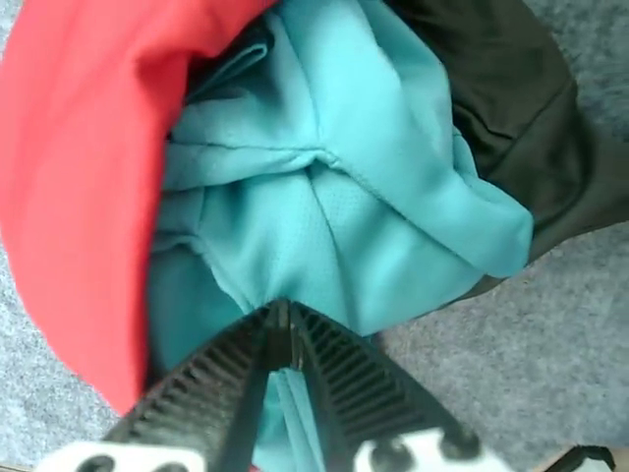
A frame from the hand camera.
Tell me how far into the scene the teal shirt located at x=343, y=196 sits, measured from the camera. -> Estimated at 4.8 inches.
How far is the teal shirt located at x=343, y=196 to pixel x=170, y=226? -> 1.8 inches or so.
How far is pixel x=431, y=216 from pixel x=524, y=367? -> Looks like 5.8 inches.
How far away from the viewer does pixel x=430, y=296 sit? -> I'd estimate 5.5 inches.
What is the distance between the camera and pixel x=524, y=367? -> It's about 8.9 inches away.
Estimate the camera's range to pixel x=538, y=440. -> About 9.1 inches from the camera.
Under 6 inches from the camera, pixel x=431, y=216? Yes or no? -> Yes
